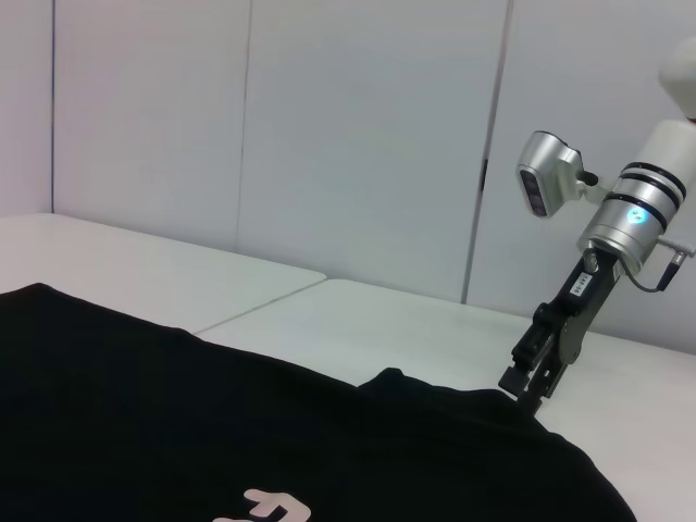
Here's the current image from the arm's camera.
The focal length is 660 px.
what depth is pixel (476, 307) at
about 90.2 cm

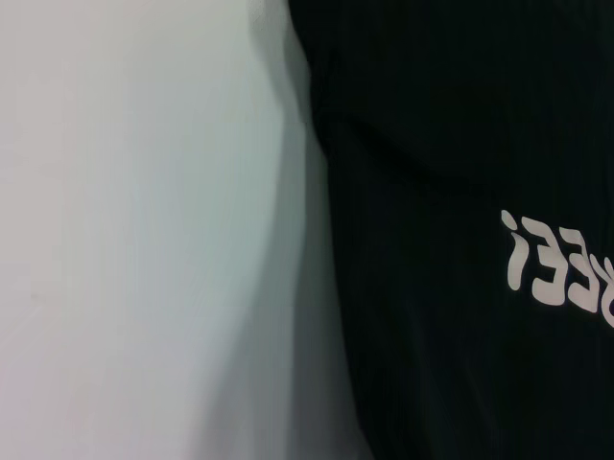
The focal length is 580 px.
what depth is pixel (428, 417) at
about 22.5 cm

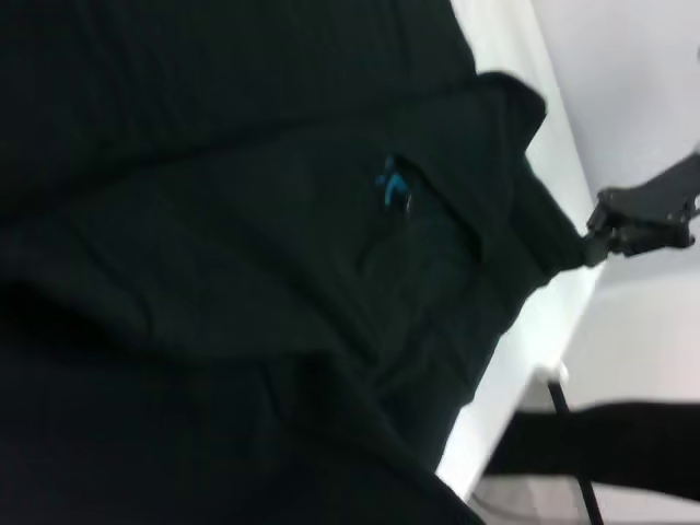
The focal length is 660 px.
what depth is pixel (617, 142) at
about 84.7 cm

